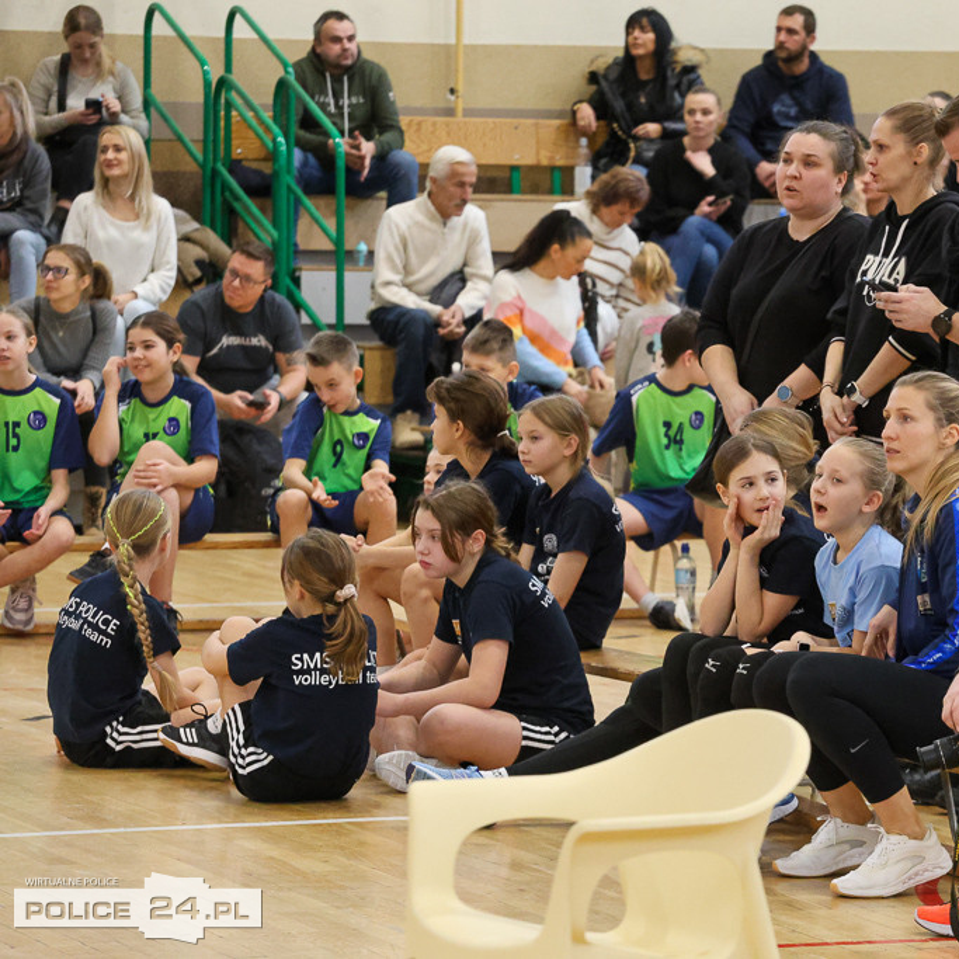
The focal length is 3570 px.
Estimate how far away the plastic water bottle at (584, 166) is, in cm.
2098.4
